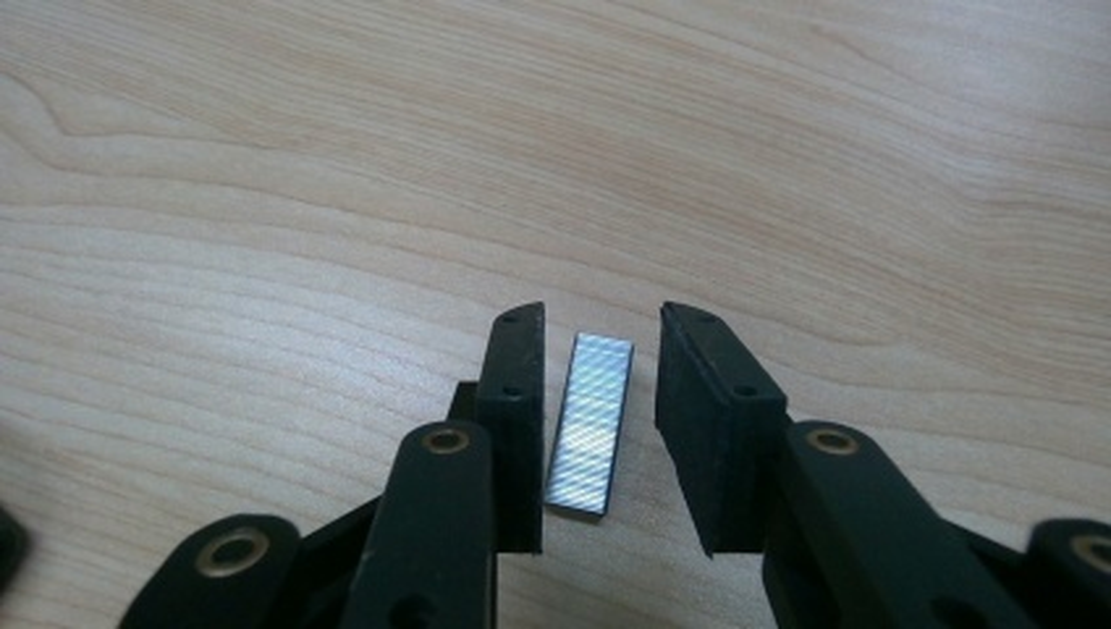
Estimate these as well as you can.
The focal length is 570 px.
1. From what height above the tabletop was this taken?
~12.3 cm
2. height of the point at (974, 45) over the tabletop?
~0.0 cm
